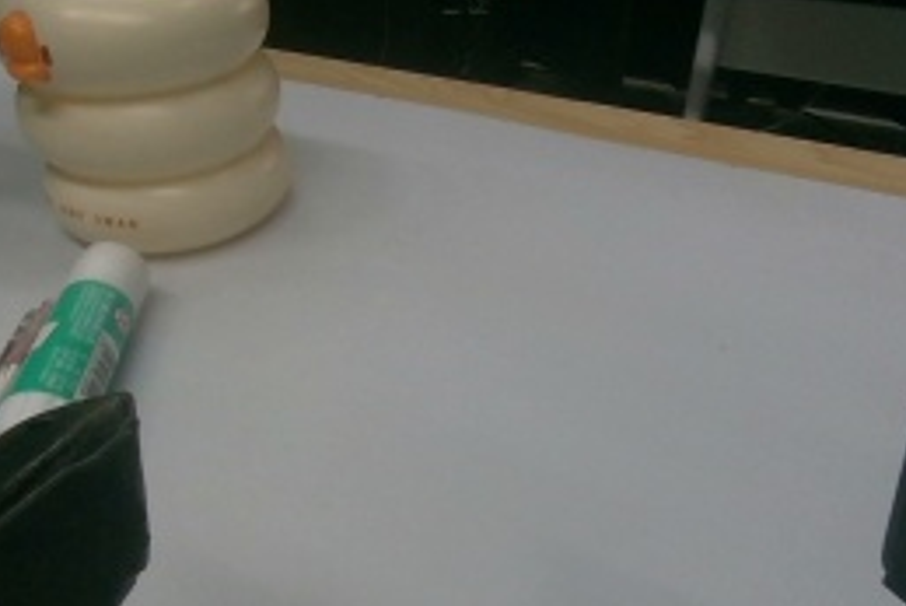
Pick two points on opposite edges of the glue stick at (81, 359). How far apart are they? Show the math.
True span ≈ 2.4 cm
Edges: (40, 337), (110, 375)
Apparent span = sqrt((110 - 40)^2 + (375 - 337)^2) = 80 px
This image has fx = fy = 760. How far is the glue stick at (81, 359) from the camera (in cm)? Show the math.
Distance = focal length * true span / apparent span = 760 * 2.4 / 80 = 22.8 cm
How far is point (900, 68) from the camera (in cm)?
143.0
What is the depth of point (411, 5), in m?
1.56
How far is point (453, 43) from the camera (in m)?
1.78
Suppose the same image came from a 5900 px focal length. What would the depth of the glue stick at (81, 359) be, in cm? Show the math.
Distance = focal length * true span / apparent span = 5900 * 2.4 / 80 = 177.0 cm
